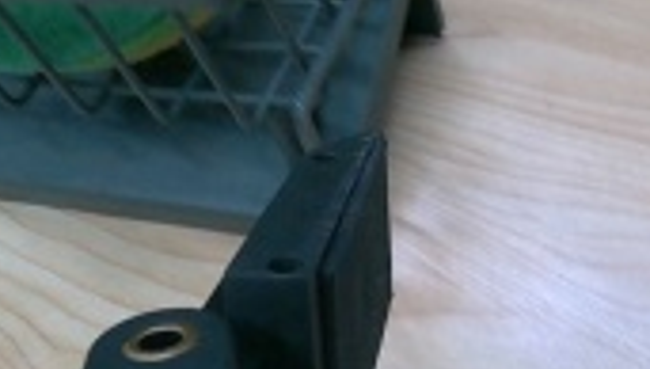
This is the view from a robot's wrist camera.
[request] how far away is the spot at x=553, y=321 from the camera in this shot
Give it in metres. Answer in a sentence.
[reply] In camera coordinates, the spot at x=553, y=321 has a depth of 0.217 metres.
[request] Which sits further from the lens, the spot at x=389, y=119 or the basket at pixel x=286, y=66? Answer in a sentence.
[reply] Of the basket at pixel x=286, y=66 and the spot at x=389, y=119, the more remote from the camera is the spot at x=389, y=119.
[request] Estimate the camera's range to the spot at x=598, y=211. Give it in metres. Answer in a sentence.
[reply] Along the camera's viewing axis, the spot at x=598, y=211 is 0.232 metres out.
